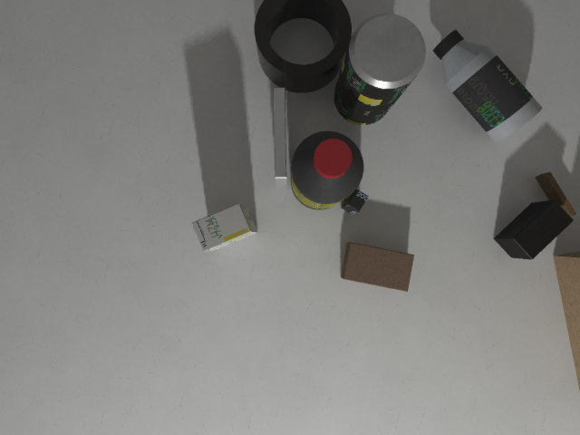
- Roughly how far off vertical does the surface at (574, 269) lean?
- About 0 degrees.
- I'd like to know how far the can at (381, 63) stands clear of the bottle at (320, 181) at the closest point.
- About 43 millimetres.
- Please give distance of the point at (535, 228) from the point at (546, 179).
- About 66 millimetres.
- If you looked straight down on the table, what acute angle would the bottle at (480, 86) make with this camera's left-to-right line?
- About 50 degrees.
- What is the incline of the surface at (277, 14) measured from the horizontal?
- About 90 degrees.
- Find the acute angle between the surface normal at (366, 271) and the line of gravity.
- About 0 degrees.
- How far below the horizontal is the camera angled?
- About 87 degrees.
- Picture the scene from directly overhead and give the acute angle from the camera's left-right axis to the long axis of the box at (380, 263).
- About 11 degrees.
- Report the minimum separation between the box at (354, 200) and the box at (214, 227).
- About 98 millimetres.
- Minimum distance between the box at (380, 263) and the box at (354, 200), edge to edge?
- About 31 millimetres.
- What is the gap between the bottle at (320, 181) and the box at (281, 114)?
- About 4 millimetres.
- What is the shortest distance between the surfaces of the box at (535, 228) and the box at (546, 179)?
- About 13 millimetres.
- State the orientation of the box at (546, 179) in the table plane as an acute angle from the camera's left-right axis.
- About 59 degrees.
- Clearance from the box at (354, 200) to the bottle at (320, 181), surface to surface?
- About 4 millimetres.
